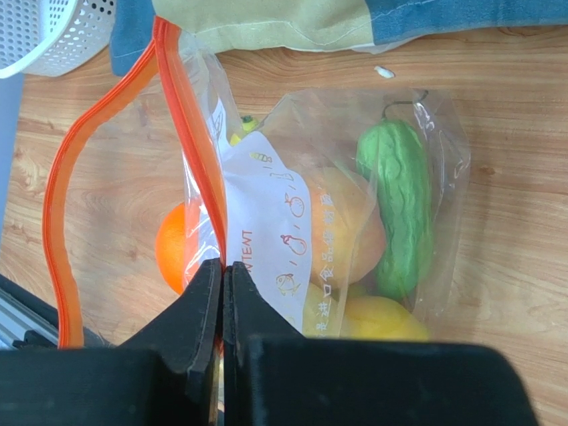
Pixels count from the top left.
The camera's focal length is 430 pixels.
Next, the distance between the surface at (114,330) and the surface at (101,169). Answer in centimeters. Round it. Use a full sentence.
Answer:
Measured in 3D, the distance from the surface at (114,330) to the surface at (101,169) is 21 cm.
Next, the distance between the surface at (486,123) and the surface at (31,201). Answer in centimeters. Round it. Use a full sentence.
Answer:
Measured in 3D, the distance from the surface at (486,123) to the surface at (31,201) is 62 cm.
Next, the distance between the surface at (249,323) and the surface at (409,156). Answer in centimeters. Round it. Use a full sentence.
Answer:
Measured in 3D, the distance from the surface at (249,323) to the surface at (409,156) is 20 cm.
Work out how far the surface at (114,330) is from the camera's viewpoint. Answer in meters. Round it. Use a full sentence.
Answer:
Looking through the camera, the surface at (114,330) is about 0.50 m away.
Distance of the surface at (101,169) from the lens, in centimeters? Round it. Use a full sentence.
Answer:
From the viewpoint of this photo, the surface at (101,169) is 54 cm away.
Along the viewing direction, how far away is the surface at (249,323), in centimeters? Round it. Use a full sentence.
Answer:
The z-distance from the camera to the surface at (249,323) is 9 cm.
